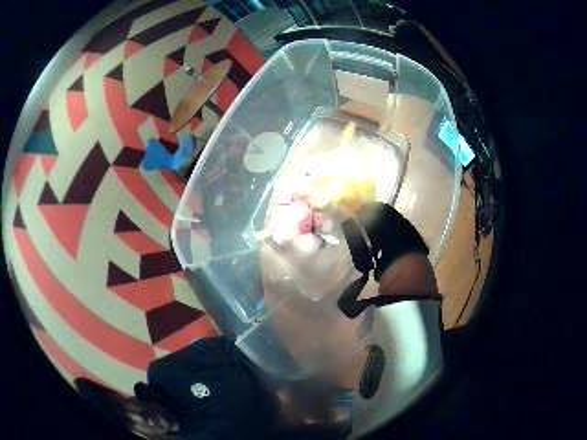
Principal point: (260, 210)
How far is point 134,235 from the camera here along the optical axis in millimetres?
992
